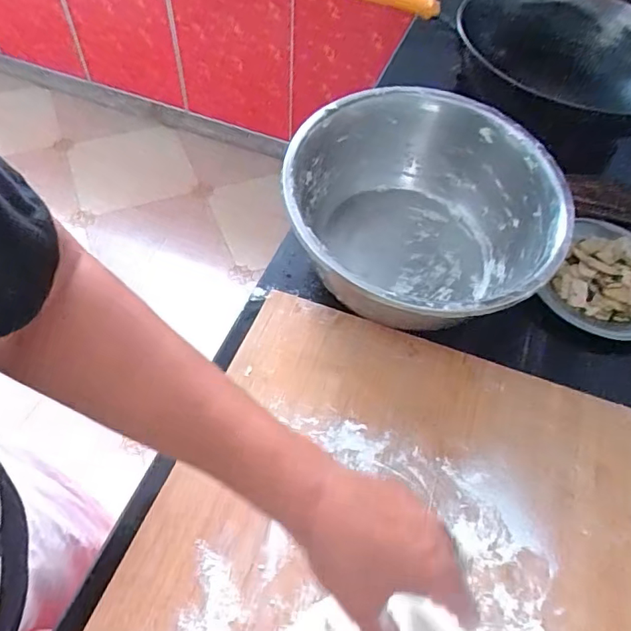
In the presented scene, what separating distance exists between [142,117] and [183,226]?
74.6 centimetres

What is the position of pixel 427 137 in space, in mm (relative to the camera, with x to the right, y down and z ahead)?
(160, -254, 735)

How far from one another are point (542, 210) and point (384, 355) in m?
0.27

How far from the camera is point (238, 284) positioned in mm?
1801

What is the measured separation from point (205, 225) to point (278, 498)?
5.697 feet

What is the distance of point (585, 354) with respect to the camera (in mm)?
677

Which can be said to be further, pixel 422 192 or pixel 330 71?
pixel 330 71

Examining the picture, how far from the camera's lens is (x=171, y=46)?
78.83 inches

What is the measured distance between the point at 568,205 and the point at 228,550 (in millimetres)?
525

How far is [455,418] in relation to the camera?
1.865ft

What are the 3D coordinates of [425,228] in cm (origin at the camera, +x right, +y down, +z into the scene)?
(16.0, -12.6, 74.9)

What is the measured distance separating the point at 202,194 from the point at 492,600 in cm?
183.1

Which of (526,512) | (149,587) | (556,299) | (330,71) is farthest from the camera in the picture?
(330,71)

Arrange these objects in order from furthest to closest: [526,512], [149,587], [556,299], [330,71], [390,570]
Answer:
[330,71] > [556,299] > [526,512] > [149,587] > [390,570]

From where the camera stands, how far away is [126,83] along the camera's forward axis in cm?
223.4

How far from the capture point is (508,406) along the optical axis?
57.4 centimetres

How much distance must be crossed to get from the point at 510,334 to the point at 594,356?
0.11 meters

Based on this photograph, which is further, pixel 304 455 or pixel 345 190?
pixel 345 190

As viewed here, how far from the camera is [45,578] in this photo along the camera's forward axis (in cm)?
46.3

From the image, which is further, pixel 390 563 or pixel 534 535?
pixel 534 535

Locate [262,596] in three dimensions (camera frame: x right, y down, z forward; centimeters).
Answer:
(-4.8, 25.4, 46.5)

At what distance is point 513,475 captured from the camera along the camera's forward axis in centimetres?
53.6

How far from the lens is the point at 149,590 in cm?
46.7
